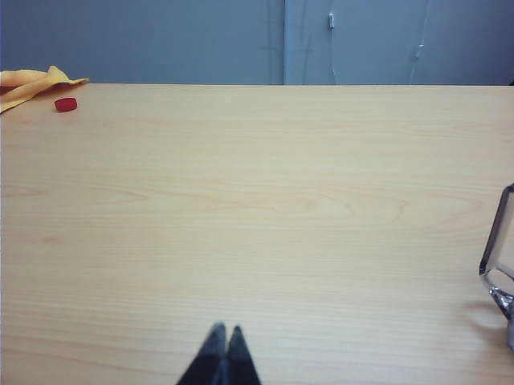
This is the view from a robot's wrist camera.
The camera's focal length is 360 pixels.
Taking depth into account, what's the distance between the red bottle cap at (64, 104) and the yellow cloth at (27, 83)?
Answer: 14.2 cm
